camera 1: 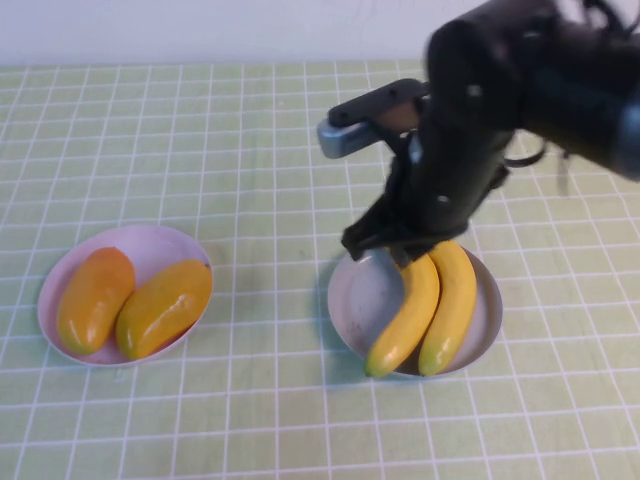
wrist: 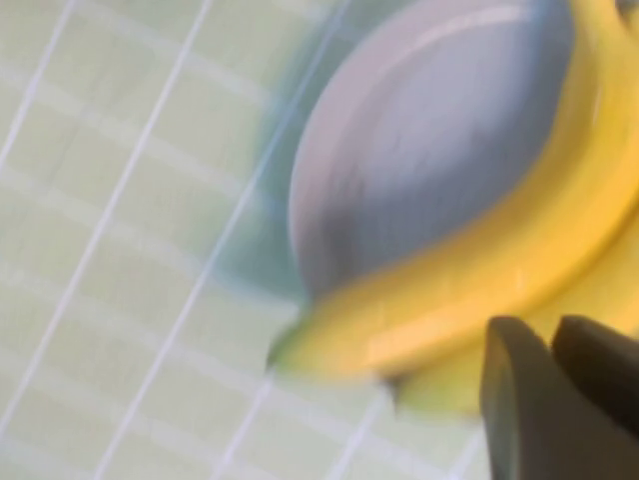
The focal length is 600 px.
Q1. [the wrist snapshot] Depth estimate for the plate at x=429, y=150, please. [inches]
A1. Approx. 10.4 inches.

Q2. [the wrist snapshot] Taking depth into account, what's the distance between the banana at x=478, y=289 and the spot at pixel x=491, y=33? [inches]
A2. Approx. 4.3 inches.

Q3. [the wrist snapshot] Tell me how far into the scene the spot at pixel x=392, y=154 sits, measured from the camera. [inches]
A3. Approx. 10.4 inches.

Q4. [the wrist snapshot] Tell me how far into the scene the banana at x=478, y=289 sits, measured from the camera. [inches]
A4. Approx. 8.9 inches.

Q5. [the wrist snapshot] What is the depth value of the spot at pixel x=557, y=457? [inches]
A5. Approx. 2.7 inches.

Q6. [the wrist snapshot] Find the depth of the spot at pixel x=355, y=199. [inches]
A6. Approx. 10.5 inches.

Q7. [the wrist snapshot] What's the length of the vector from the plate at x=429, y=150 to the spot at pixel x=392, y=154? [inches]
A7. Approx. 0.6 inches.

